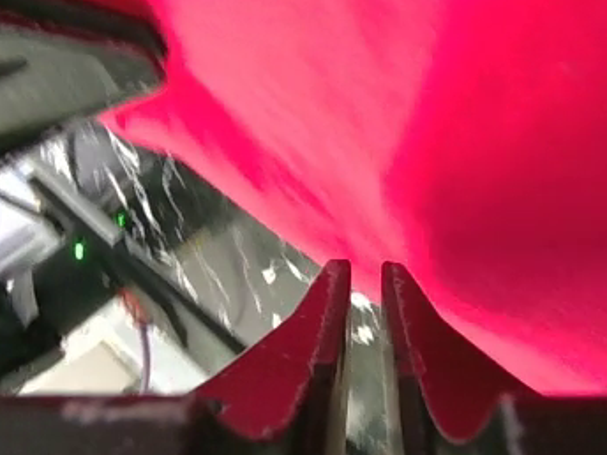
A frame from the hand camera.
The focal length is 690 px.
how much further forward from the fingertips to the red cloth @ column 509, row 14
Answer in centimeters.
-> 1.0 centimetres.
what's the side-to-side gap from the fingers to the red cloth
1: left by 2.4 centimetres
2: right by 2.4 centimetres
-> 2: right by 2.4 centimetres
